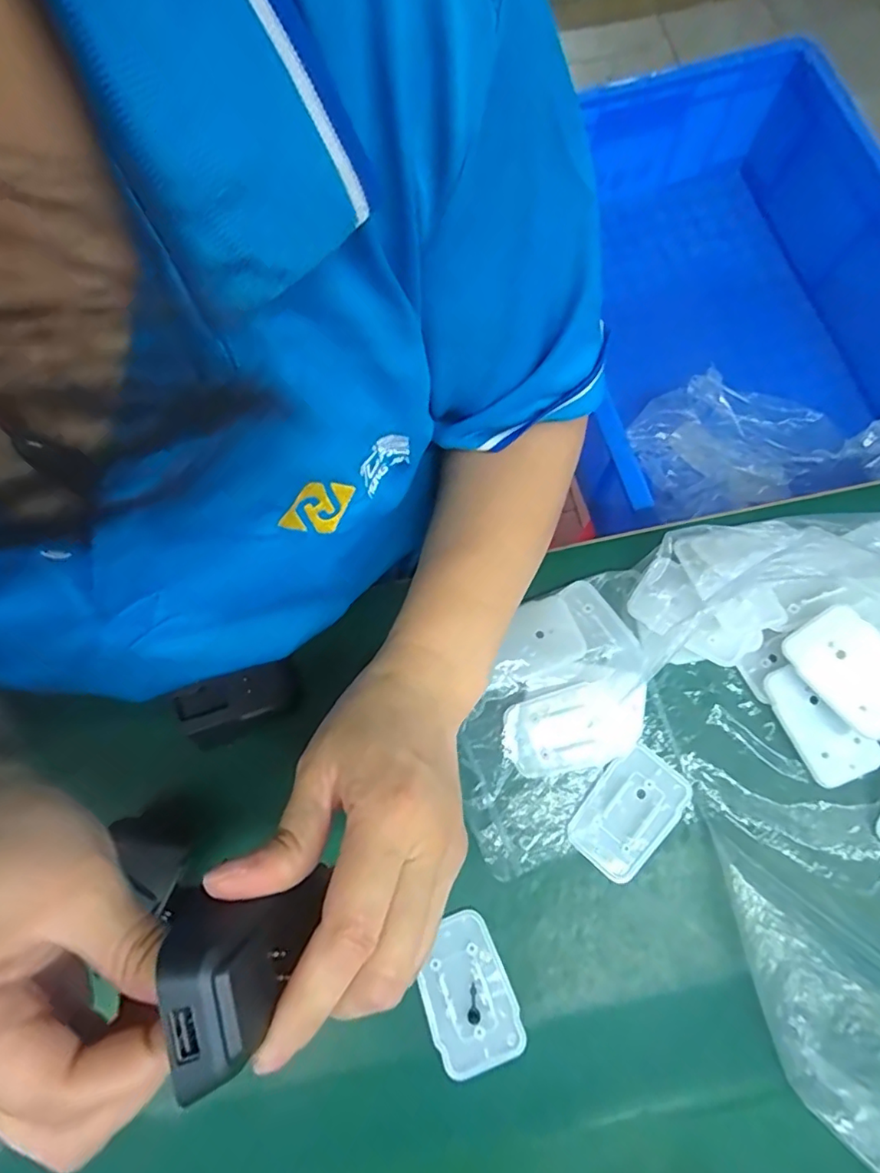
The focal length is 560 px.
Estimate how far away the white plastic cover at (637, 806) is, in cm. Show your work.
Opposite edges: (666, 763), (587, 860)
Actual span ≈ 7.0 cm
Span in pixels = √((666 - 587)² + (860 - 763)²) = 125 px
Distance from the camera = focal length · actual span / span in pixels = 560 · 7.0 / 125 = 31.4 cm
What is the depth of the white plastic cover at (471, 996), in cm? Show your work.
Opposite edges: (444, 917), (501, 1066)
Actual span ≈ 8.4 cm
Span in pixels = √((501 - 444)² + (1066 - 917)²) = 160 px
Distance from the camera = focal length · actual span / span in pixels = 560 · 8.4 / 160 = 29.4 cm
